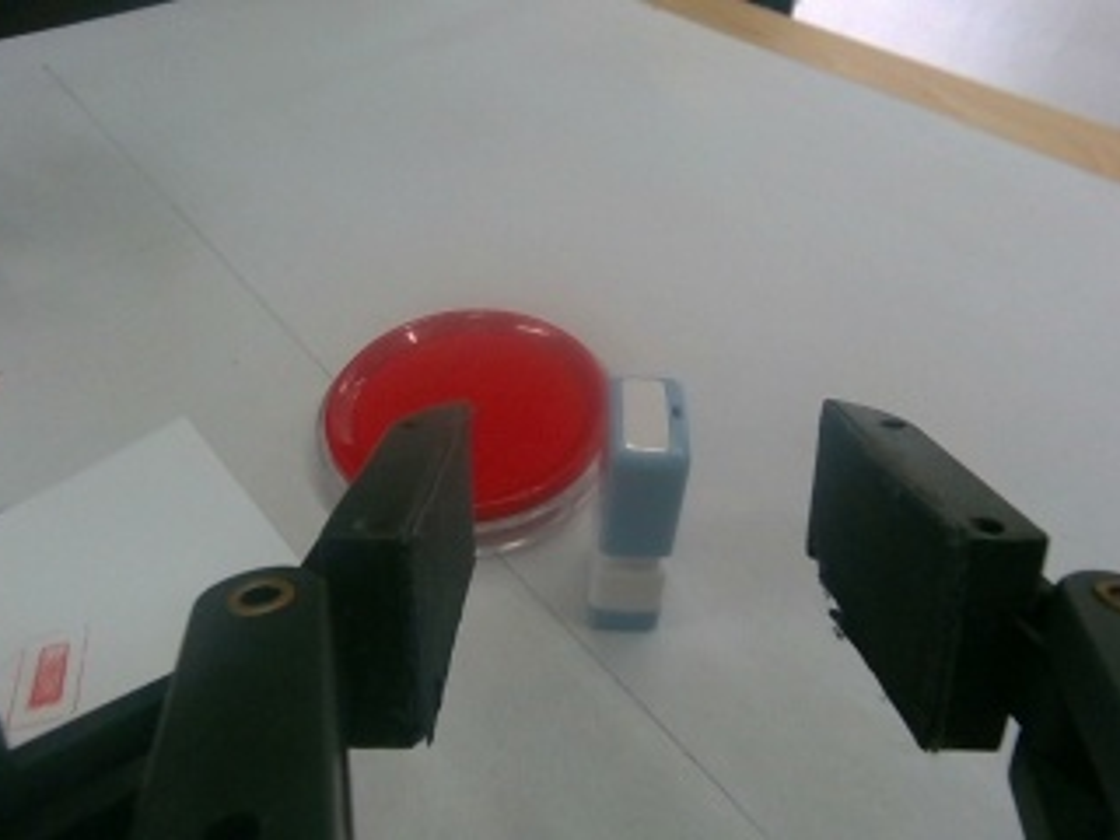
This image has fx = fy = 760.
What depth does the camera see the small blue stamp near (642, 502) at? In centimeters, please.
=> I'd say 14.1 centimeters.
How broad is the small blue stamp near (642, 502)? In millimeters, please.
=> roughly 15 millimeters
